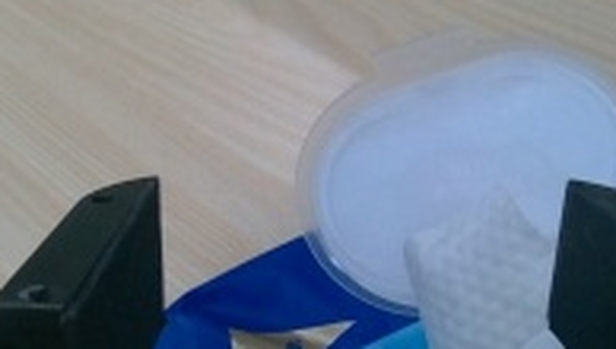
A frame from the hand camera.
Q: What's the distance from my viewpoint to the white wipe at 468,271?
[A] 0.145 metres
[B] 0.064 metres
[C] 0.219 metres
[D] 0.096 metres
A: [A] 0.145 metres
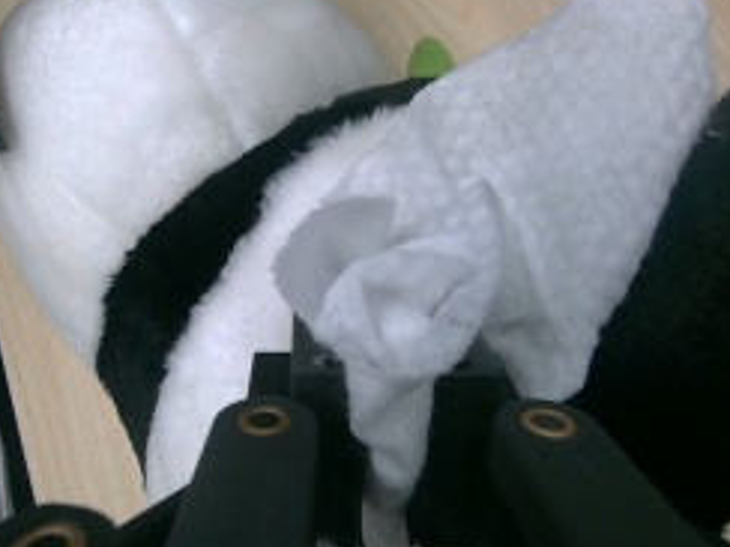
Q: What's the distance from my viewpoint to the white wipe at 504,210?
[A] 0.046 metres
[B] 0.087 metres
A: [B] 0.087 metres
